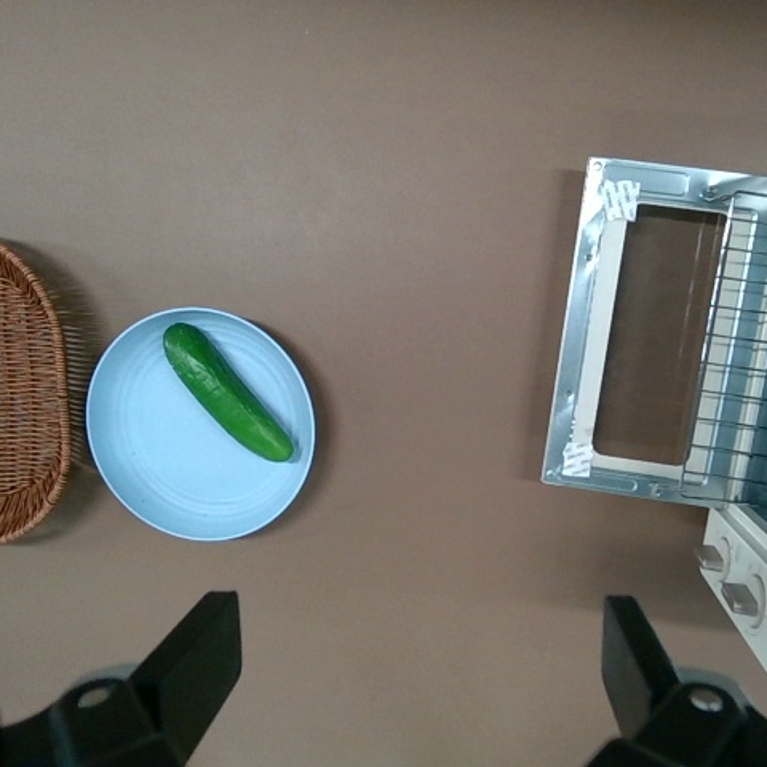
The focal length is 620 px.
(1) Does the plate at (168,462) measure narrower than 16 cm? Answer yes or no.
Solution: no
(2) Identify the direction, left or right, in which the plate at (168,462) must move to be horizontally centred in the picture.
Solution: right
